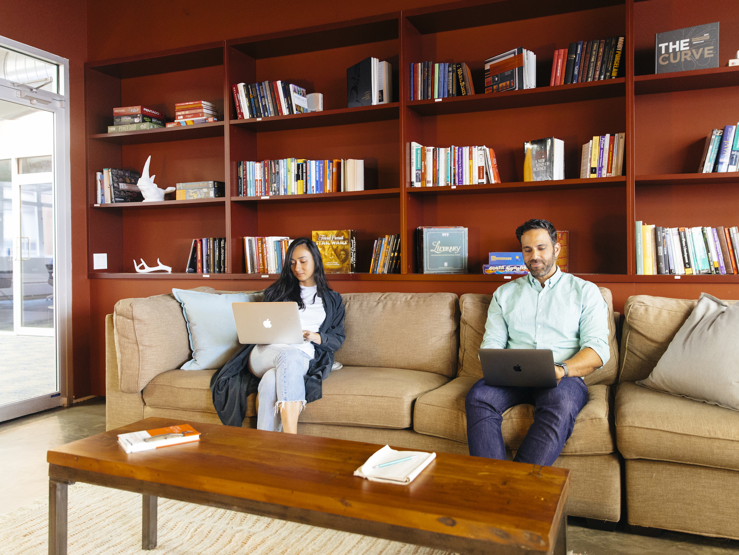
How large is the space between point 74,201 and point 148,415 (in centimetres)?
188

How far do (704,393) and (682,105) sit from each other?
163cm

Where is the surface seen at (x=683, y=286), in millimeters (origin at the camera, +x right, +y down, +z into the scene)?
(1477, 41, 2702)

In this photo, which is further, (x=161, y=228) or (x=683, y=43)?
(x=161, y=228)

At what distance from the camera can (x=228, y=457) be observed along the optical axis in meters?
1.53

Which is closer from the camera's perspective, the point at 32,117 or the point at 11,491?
the point at 11,491

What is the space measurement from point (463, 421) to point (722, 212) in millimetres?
1820

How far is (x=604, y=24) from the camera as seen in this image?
3.03 metres

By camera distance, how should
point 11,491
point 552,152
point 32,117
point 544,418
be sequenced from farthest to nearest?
point 32,117 → point 552,152 → point 11,491 → point 544,418

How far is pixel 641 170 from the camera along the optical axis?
3.02 metres

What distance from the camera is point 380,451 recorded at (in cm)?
153

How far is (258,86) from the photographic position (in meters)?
3.50

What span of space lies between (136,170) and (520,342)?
10.1ft

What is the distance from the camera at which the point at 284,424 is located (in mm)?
2305

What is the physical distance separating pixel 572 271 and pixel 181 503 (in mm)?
2283

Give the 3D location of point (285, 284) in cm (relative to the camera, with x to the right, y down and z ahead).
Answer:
(-42, 4, 283)

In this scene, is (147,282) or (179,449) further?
(147,282)

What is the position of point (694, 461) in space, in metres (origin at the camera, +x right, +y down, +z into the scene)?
(1.05, 0.60, 1.87)

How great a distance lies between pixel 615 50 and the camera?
9.19 feet

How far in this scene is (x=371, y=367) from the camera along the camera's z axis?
2833mm

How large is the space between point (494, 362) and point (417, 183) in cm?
142

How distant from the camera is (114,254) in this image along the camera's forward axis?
414cm

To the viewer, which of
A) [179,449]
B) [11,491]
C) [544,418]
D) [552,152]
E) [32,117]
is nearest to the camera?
[179,449]
